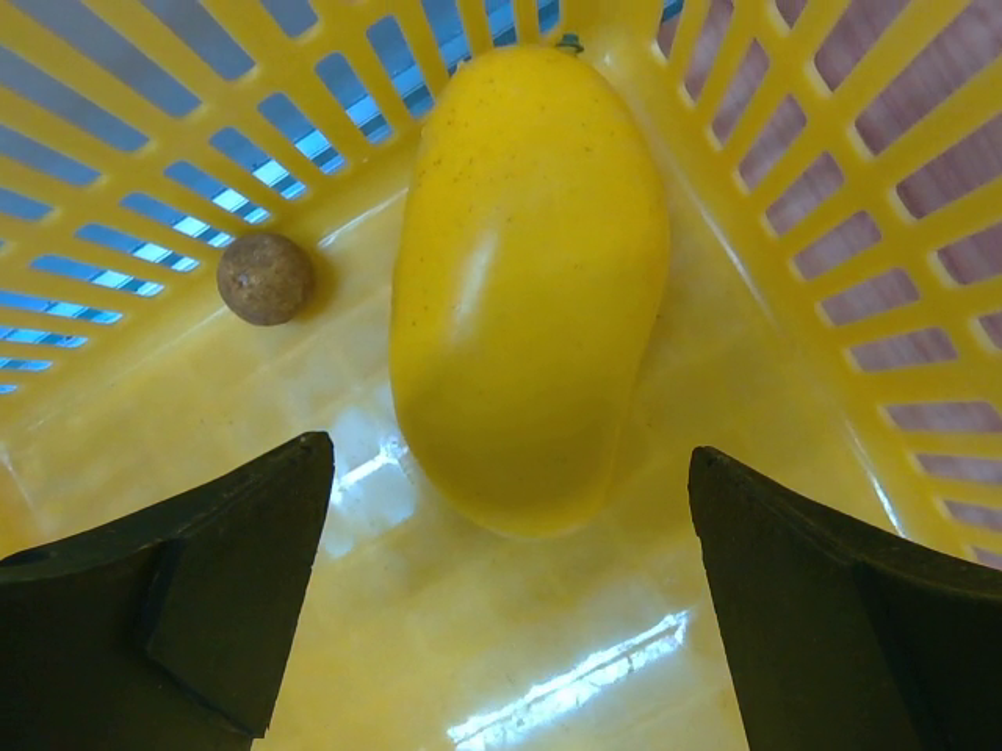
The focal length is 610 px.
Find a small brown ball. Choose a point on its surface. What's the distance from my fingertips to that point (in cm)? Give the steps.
Where the fingertips would meet: at (507, 457), depth ≈ 14.9 cm
Small brown ball: at (266, 273), depth ≈ 17.4 cm
Ahead = object depth − fingertip depth = 17.4 − 14.9 = 2.5 cm
Right of the fingertips ≈ -6.9 cm
Down from the fingertips ≈ -4.9 cm
Total distance = √(ahead² + right² + down²) = √(2.5² + (-6.9)² + (-4.9)²) = 8.8 cm
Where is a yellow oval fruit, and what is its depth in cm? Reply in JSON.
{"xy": [529, 269], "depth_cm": 12.9}
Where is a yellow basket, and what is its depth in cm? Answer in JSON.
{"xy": [173, 125], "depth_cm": 13.3}
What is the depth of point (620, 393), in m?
0.15
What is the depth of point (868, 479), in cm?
17.5
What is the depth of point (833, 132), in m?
0.12
